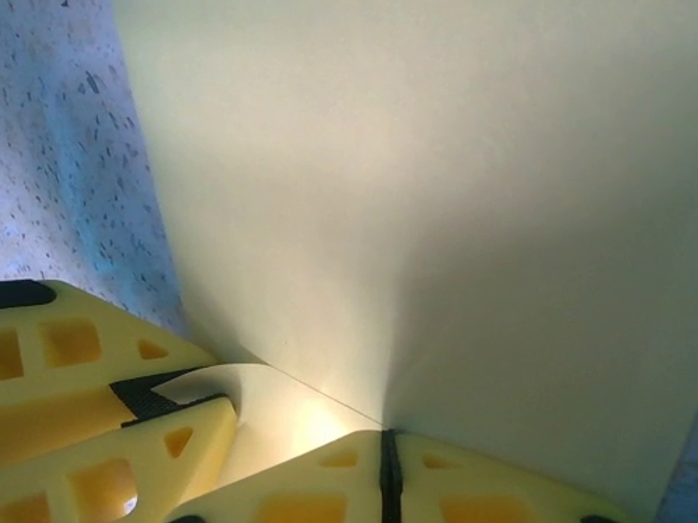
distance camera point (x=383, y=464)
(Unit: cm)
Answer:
7.7 centimeters, roughly.
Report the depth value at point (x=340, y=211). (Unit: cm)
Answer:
Roughly 8.1 centimeters.
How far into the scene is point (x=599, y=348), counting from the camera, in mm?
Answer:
Around 61 millimeters.
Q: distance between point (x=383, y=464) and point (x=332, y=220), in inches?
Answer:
~1.4 inches
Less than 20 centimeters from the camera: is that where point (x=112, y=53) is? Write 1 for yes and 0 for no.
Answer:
1
